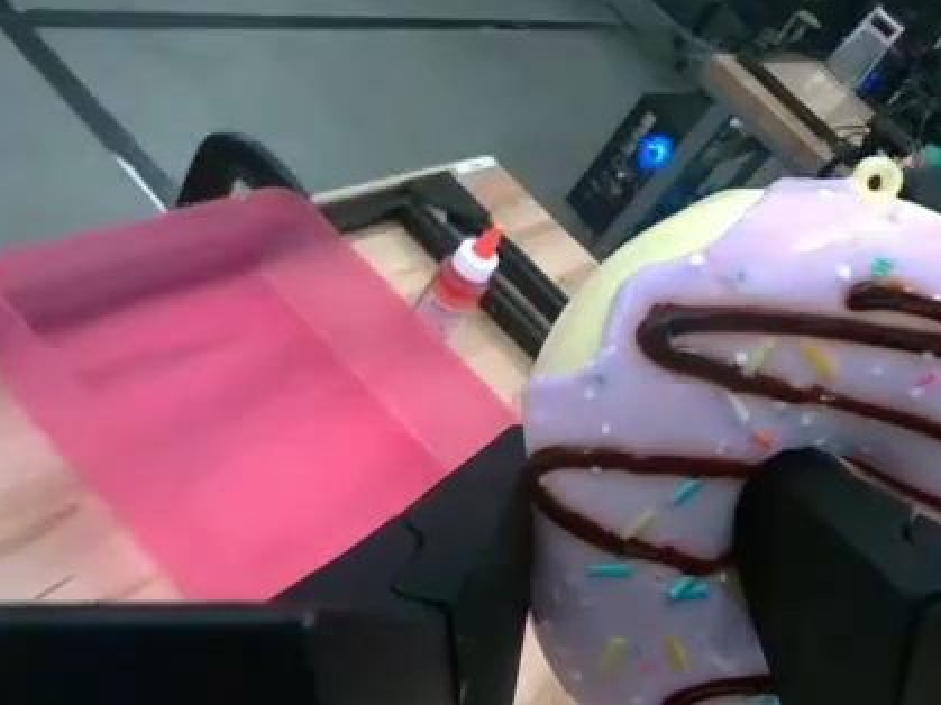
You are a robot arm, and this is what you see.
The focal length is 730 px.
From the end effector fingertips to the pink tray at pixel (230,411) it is 14.4 in.
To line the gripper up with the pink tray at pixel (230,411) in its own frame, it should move 8.1 in to the left and 5.1 in down.
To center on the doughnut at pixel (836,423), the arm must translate right.
